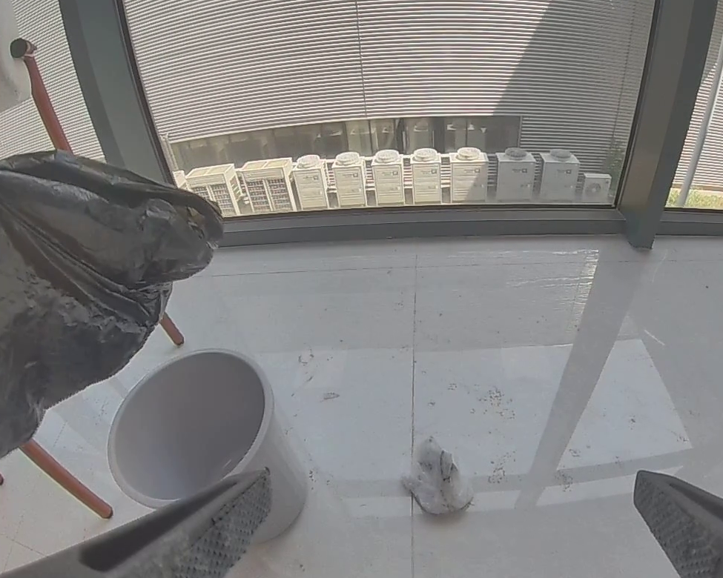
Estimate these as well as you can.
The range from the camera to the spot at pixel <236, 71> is 94.1cm.
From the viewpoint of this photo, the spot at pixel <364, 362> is 78.4cm away.
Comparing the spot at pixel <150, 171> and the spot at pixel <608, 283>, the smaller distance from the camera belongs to the spot at pixel <608, 283>.
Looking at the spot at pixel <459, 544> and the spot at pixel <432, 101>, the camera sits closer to the spot at pixel <459, 544>.
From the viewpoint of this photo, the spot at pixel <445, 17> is 79.0cm away.
